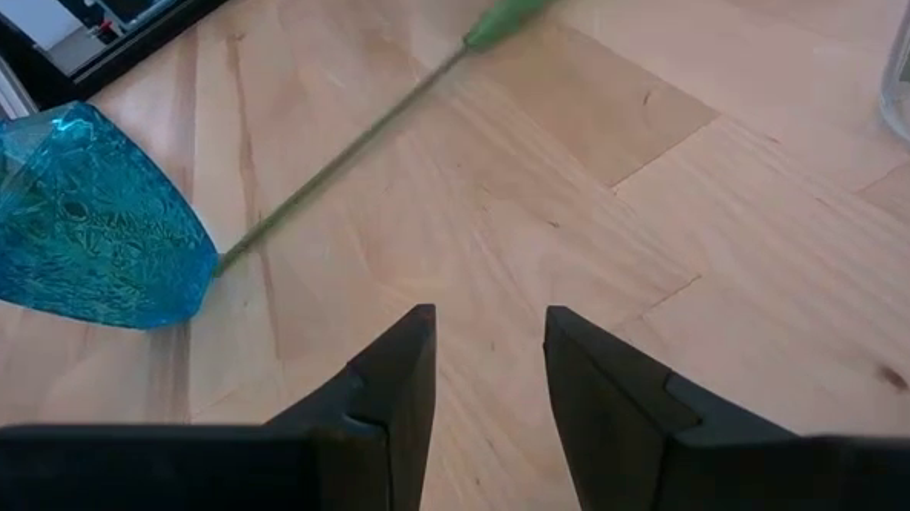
Euclidean distance to the blue vase at pixel (x=85, y=244) from fingertips: 177mm
